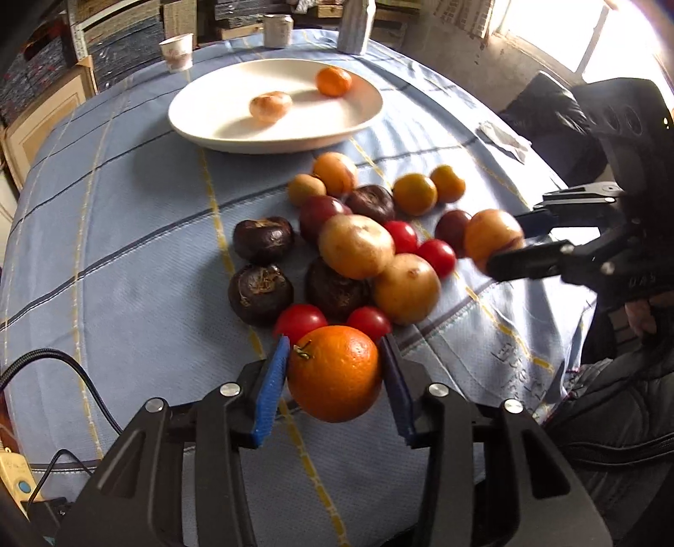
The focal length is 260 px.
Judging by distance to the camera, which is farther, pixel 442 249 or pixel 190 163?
pixel 190 163

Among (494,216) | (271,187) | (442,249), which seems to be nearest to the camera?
(494,216)

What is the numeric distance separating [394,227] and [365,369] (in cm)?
11.2

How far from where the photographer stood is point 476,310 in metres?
0.172

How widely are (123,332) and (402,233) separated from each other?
0.721ft

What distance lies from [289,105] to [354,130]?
8.5 cm

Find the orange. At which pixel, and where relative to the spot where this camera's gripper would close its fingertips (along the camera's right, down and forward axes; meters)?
(335, 373), offset (0.001, 0.002, -0.034)

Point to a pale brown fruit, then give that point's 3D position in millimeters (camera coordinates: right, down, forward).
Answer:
[271, 106], at (-64, -175, 218)

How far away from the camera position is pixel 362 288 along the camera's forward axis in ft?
0.518

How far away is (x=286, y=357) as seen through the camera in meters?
0.107

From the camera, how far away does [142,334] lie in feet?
0.475

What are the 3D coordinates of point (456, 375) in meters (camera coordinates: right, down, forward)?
(0.079, 0.062, 0.144)

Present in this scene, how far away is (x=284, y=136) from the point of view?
235 millimetres

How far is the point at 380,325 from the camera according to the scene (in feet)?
0.476

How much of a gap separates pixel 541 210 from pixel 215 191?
0.856 ft

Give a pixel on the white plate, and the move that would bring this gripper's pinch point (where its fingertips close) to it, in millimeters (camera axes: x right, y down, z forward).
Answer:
[219,114], offset (-138, -233, 116)

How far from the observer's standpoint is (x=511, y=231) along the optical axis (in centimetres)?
12.1

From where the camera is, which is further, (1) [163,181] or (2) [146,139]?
(2) [146,139]

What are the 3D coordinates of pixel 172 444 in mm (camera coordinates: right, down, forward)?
(-49, 51, 56)

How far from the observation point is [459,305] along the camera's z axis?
175 millimetres
